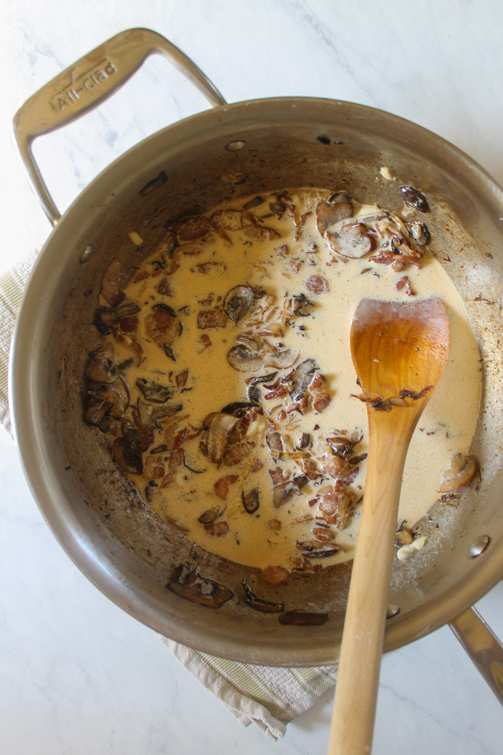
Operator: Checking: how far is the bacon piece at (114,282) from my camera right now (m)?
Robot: That's 0.397 m.
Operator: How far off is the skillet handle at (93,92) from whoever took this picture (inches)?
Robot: I'd say 13.1 in.
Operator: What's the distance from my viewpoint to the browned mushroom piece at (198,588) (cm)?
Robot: It's roughly 38.9 cm from the lens.
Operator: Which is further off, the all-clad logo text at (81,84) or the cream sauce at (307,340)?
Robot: The cream sauce, by depth.
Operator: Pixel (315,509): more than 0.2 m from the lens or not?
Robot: yep
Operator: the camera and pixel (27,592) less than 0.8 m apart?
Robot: yep
